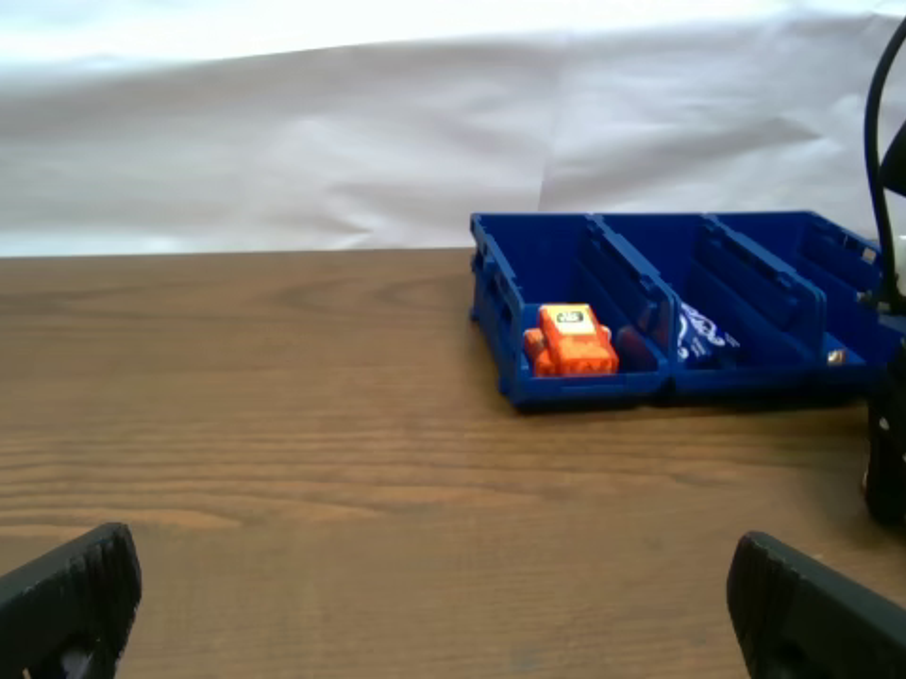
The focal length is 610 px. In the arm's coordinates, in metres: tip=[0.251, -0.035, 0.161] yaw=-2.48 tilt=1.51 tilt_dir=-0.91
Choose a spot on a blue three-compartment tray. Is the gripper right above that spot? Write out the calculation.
Blue three-compartment tray: at (771, 270)
Where the gripper would land: below the image
Gap right in the image: about 0.222 m
Gap up in the image: about 0.335 m
Image right, in the arm's axes = (cos(yaw), sin(yaw)) = (cos(-2.48), sin(-2.48)) = (-0.789, -0.614)
Image up, in the arm's axes = (-sin(yaw), cos(yaw)) = (0.614, -0.789)
Move = gap right * image right + gap up * image up = 0.222 * (-0.789, -0.614) + 0.335 * (0.614, -0.789) = (0.031, -0.401) m
Goal = tip + move = (0.251, -0.035) + (0.031, -0.401) = (0.282, -0.436) m
Distance to move = sqrt(0.031^2 + (-0.401)^2) = 0.402 m
Lined up (within 0.02 m)? 0.402 >= 0.02, so no
